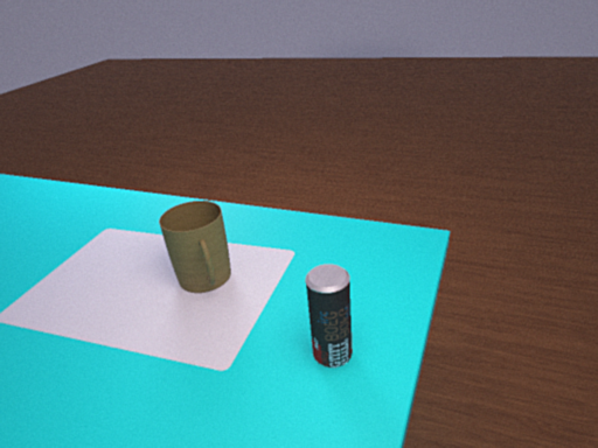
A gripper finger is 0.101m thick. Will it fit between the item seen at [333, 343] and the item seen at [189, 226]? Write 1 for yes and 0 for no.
1

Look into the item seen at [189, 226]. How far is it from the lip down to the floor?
0.120m

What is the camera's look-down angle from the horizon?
31 degrees

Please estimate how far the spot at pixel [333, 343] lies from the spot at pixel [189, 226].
0.350m

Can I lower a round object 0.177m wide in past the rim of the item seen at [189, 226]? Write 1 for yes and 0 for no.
0

